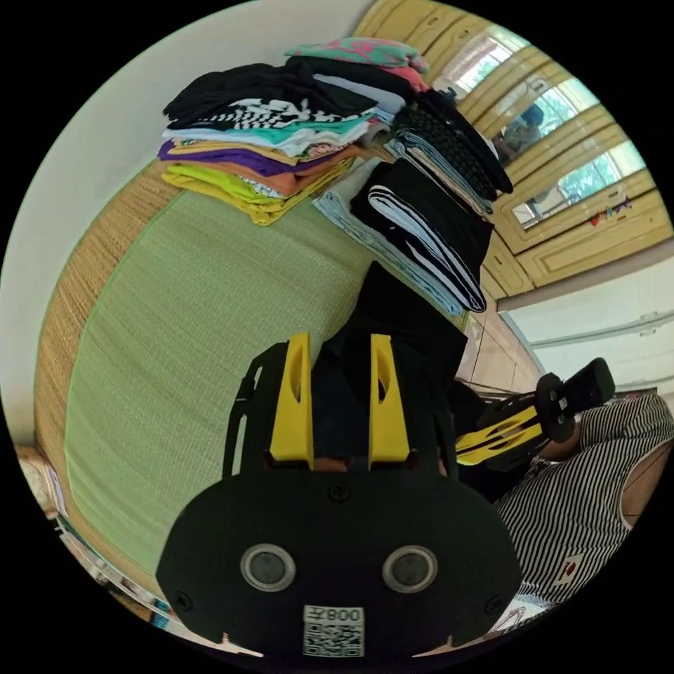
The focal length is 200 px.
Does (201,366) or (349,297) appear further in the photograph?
(349,297)

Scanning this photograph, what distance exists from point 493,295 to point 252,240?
1.74m

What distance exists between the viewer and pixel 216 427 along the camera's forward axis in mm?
277

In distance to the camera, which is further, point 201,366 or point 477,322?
point 477,322

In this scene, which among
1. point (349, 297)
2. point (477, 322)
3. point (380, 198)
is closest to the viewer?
point (380, 198)

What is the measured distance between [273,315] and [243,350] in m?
0.08

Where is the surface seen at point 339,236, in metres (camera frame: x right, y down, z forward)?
(0.003, -0.218, 0.374)

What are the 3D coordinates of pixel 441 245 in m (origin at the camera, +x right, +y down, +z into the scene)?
(0.180, -0.170, 0.294)

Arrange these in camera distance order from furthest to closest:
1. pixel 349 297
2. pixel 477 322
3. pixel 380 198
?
1. pixel 477 322
2. pixel 349 297
3. pixel 380 198

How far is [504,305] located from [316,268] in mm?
1638

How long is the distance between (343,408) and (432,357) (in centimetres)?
21.1

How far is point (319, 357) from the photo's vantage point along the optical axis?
0.33 metres

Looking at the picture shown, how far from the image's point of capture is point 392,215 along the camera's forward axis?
0.28m

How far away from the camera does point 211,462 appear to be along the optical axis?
26.5cm

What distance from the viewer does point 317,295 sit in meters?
0.35

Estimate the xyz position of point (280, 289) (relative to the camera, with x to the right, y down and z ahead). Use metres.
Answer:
(-0.101, -0.094, 0.330)

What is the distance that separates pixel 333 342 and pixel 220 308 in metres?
0.21

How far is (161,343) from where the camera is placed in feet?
0.86

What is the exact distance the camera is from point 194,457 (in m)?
0.26

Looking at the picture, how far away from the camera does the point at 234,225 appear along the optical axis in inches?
12.49

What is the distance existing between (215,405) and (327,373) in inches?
7.80

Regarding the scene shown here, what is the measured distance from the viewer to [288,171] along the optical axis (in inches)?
9.46

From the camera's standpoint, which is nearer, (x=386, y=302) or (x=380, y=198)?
(x=380, y=198)
